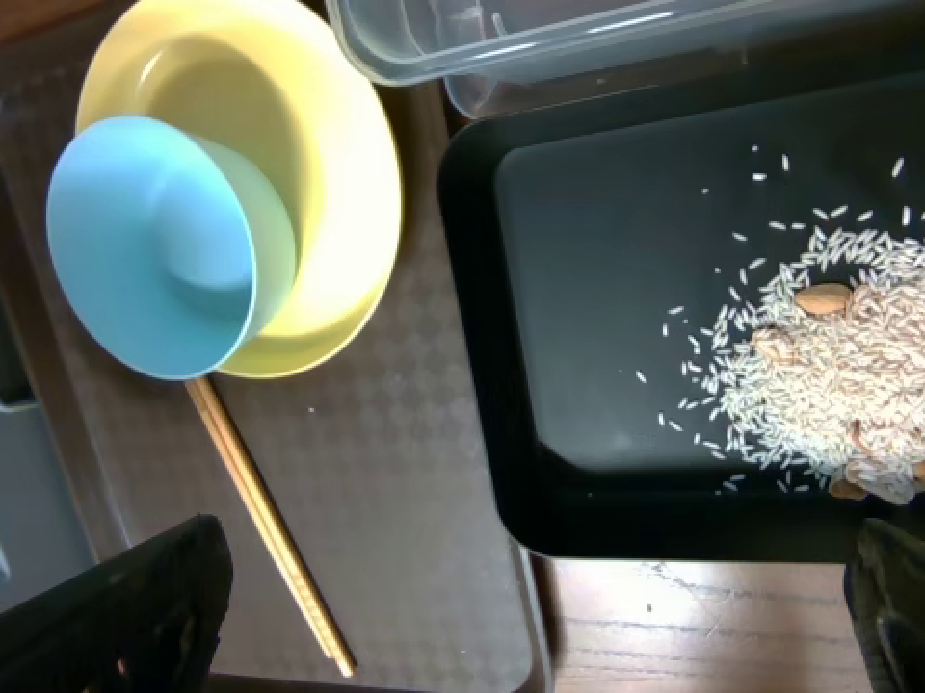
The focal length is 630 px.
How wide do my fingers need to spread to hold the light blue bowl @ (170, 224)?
about 12.0 cm
